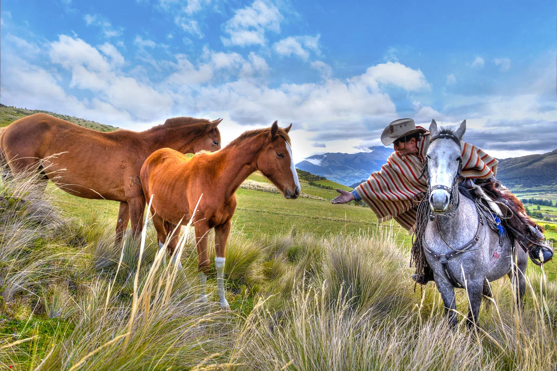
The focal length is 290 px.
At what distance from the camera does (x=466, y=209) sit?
141 inches

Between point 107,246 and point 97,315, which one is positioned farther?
point 107,246

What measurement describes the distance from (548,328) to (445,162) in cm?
290

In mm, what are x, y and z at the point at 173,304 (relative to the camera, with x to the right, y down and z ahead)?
(-1114, 1270, 3080)

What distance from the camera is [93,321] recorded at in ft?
7.91

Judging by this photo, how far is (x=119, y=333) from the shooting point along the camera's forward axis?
2.04 meters

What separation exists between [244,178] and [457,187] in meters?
2.71

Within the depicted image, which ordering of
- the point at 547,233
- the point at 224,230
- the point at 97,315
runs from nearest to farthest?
the point at 97,315 → the point at 224,230 → the point at 547,233

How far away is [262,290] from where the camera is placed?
4918 mm

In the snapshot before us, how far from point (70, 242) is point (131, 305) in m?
2.75

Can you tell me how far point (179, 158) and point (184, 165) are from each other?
0.52 m

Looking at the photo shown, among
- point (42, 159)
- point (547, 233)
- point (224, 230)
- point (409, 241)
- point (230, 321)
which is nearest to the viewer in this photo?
point (230, 321)

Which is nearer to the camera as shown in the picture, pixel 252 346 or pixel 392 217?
pixel 252 346

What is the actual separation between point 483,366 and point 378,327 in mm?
1034

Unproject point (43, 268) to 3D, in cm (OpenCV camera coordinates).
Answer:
(-267, 94, 329)

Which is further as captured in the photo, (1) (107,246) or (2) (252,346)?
(1) (107,246)

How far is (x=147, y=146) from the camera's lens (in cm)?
593

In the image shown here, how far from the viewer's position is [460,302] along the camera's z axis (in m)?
4.67

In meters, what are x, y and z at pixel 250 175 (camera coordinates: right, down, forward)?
(-0.42, -0.15, 4.31)

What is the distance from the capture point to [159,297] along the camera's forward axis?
126 inches

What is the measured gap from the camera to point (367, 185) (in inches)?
182

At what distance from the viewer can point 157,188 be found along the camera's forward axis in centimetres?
489

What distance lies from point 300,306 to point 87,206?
24.5 ft
